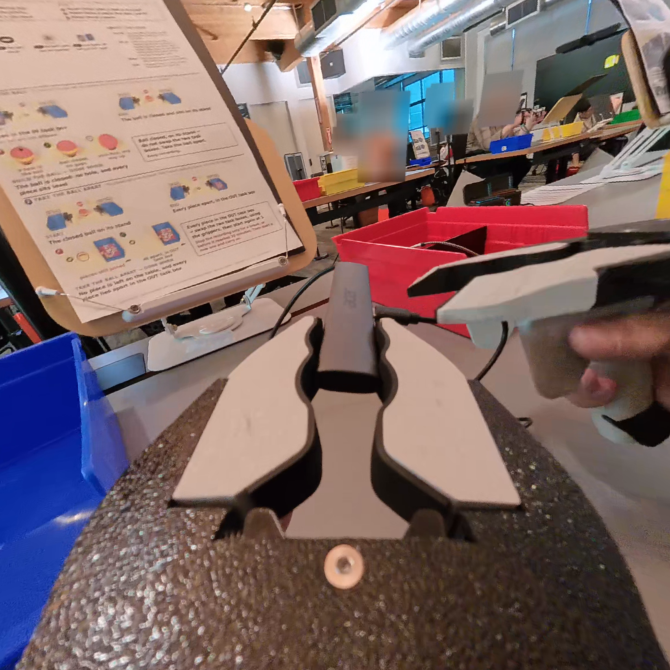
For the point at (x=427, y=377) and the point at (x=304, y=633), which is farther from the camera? the point at (x=427, y=377)
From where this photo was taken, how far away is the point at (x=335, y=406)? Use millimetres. roughly 310 mm
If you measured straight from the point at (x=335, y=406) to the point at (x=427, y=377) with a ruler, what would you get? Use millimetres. roughly 227 mm
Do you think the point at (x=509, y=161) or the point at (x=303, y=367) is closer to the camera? the point at (x=303, y=367)
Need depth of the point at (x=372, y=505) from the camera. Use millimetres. roughly 210 mm
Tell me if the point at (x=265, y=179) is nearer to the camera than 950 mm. yes
